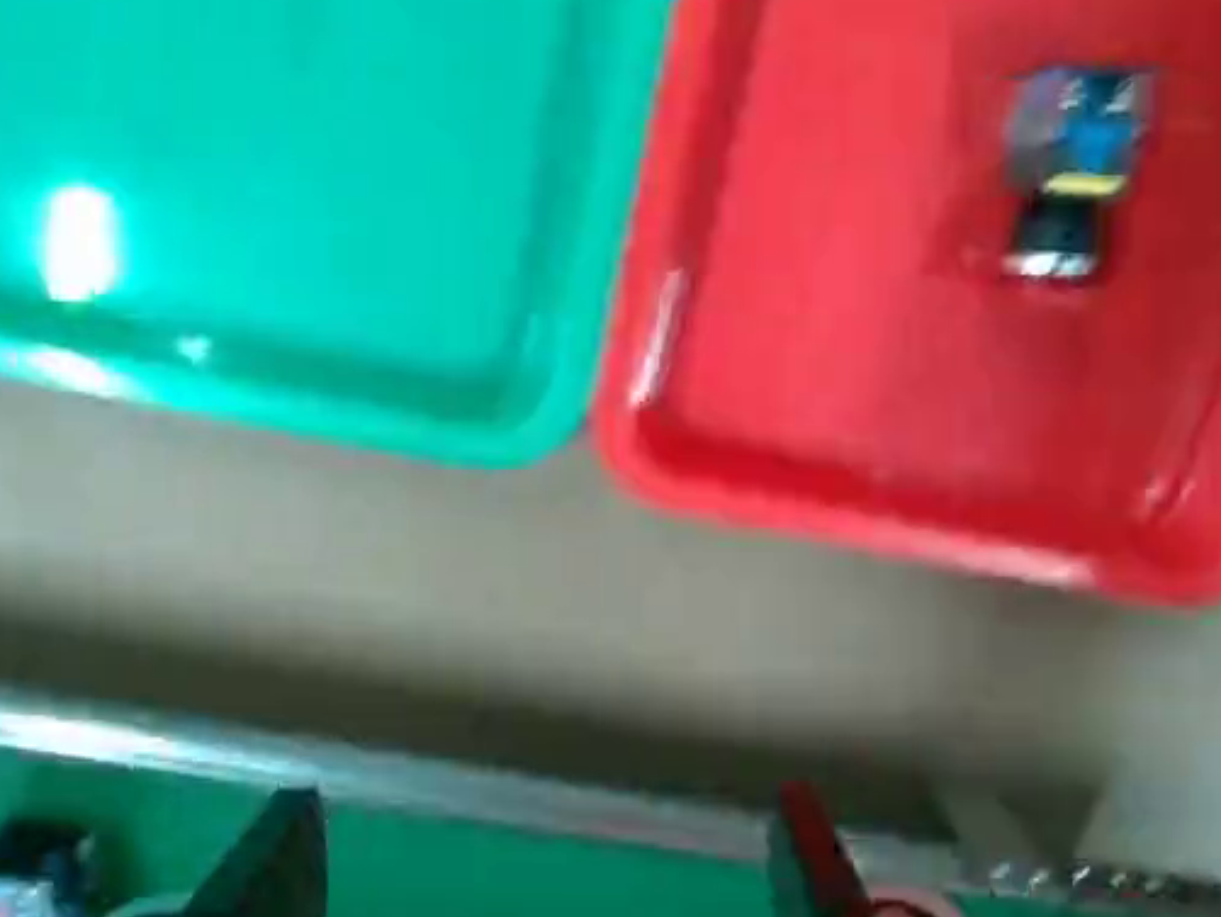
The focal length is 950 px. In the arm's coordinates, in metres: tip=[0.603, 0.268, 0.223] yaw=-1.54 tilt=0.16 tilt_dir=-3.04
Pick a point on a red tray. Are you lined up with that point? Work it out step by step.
Red tray: pixel (830, 370)
Going straight down, the gripper lands at: (576, 465)
Offset right in the picture ≈ 0.095 m
Offset up in the picture ≈ 0.036 m
Picture right, in the arm's axes = (cos(yaw), sin(yaw)) = (cos(-1.54), sin(-1.54)) = (0.031, -1.000)
Picture up, in the arm's axes = (-sin(yaw), cos(yaw)) = (1.000, 0.031)
Move = offset right × picture right + offset up × picture up = 0.095 × (0.031, -1.000) + 0.036 × (1.000, 0.031) = (0.039, -0.094) m
Target = tip + move = (0.603, 0.268) + (0.039, -0.094) = (0.642, 0.174) m
Length of the move = √(0.039² + (-0.094)²) = 0.102 m
Lined up (within 0.02 m)? 0.102 ≥ 0.02, so no
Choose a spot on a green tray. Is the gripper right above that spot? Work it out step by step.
Green tray: pixel (263, 154)
Going straight down, the gripper lands at: (576, 465)
Offset right in the picture ≈ -0.108 m
Offset up in the picture ≈ 0.114 m
Picture right, in the arm's axes = (cos(yaw), sin(yaw)) = (cos(-1.54), sin(-1.54)) = (0.031, -1.000)
Picture up, in the arm's axes = (-sin(yaw), cos(yaw)) = (1.000, 0.031)
Move = offset right × picture right + offset up × picture up = -0.108 × (0.031, -1.000) + 0.114 × (1.000, 0.031) = (0.111, 0.112) m
Target = tip + move = (0.603, 0.268) + (0.111, 0.112) = (0.714, 0.380) m
Length of the move = √(0.111² + 0.112²) = 0.158 m
Lined up (within 0.02 m)? 0.158 ≥ 0.02, so no
